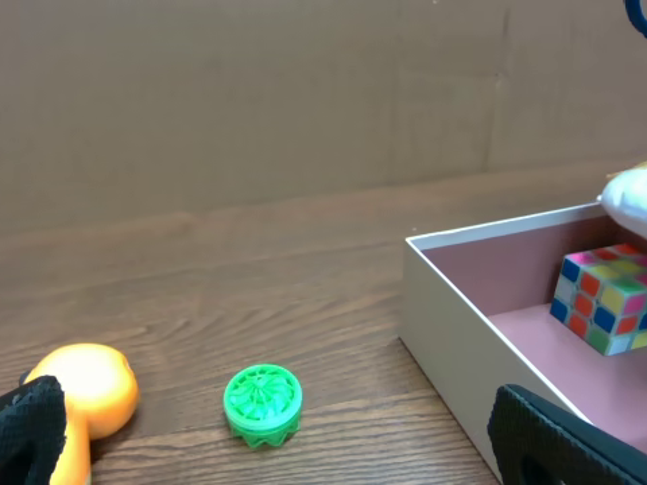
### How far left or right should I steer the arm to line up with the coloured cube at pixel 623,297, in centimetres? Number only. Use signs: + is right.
23.0

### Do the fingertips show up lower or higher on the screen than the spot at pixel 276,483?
higher

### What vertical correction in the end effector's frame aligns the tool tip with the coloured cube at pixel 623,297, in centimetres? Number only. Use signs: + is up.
-8.8

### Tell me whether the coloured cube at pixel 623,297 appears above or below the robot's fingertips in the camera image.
above

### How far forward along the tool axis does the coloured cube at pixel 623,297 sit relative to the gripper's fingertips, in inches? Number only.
6.9

